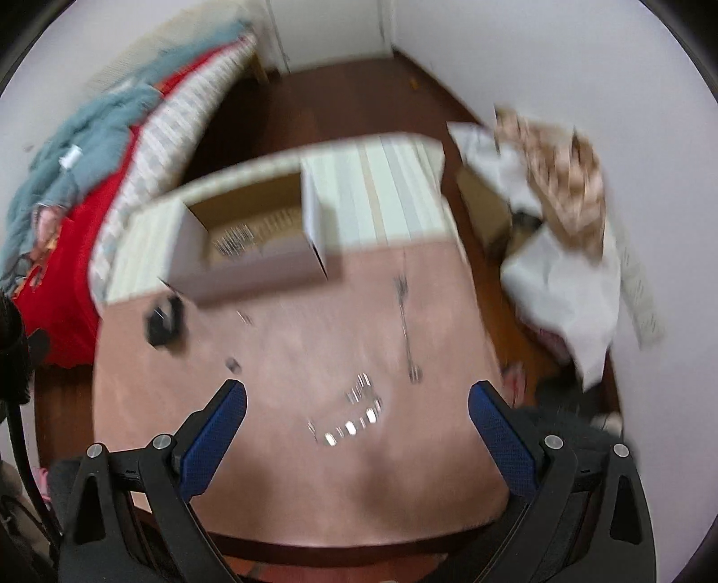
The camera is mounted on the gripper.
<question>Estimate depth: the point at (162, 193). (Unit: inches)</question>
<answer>approx. 19.2 in</answer>
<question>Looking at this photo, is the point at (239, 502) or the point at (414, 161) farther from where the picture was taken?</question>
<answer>the point at (414, 161)</answer>
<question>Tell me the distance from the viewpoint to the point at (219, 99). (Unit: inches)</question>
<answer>approx. 30.6 in</answer>
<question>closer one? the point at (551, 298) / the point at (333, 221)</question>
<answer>the point at (333, 221)</answer>
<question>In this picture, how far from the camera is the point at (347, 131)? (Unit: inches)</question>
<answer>approx. 43.6 in</answer>
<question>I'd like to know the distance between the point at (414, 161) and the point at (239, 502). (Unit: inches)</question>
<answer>approx. 19.8 in</answer>
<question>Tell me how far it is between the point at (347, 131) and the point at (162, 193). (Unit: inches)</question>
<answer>approx. 36.2 in</answer>
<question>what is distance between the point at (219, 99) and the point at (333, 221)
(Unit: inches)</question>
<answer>approx. 38.9 in</answer>
